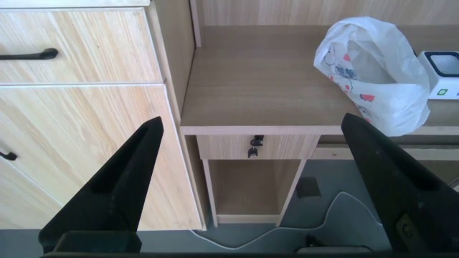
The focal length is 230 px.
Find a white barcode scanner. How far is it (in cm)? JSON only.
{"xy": [441, 72], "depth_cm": 54.1}
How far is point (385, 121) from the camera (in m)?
0.470
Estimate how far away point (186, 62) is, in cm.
57.6
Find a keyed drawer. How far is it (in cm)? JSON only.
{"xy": [251, 146], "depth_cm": 57.2}
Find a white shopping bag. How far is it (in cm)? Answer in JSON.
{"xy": [373, 68], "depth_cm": 63.3}
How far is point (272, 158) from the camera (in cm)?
62.3
